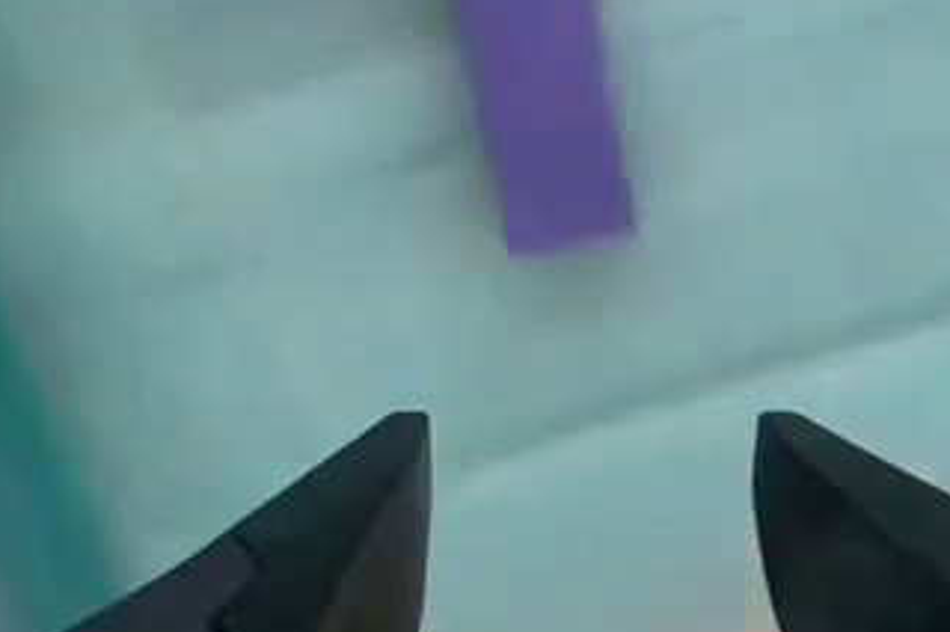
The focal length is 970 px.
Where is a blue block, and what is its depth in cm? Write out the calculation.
Pixel: (529, 25)
Opposite edges: (457, 41), (597, 14)
Size in pixels = sqrt((597 - 457)^2 + (41 - 14)^2) = 143 px
True size ≈ 2.6 cm
Distance from the camera = focal length * true size / size in pixels = 970 * 2.6 / 143 = 17.6 cm
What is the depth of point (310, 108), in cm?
18.8
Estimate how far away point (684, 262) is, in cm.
19.7
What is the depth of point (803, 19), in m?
0.184
